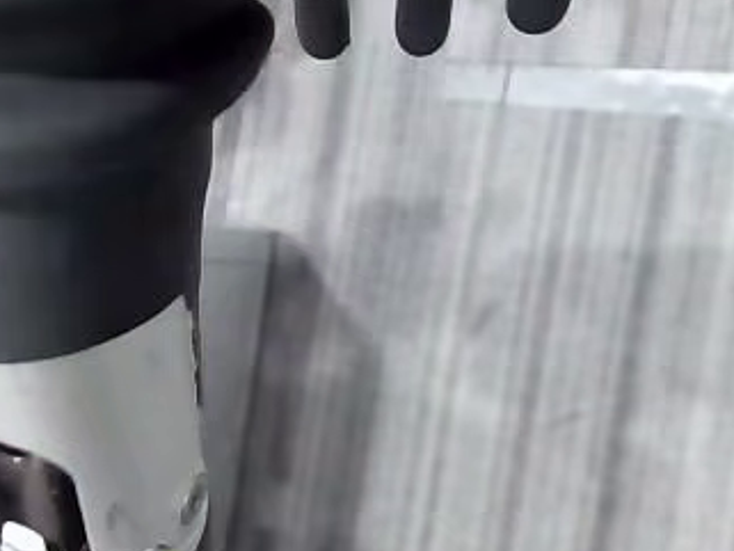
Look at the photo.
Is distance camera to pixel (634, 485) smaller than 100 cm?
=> Yes.
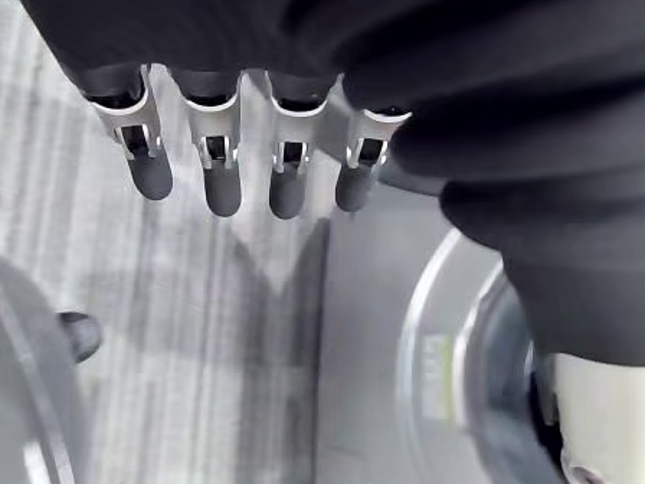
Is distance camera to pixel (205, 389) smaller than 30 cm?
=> No.
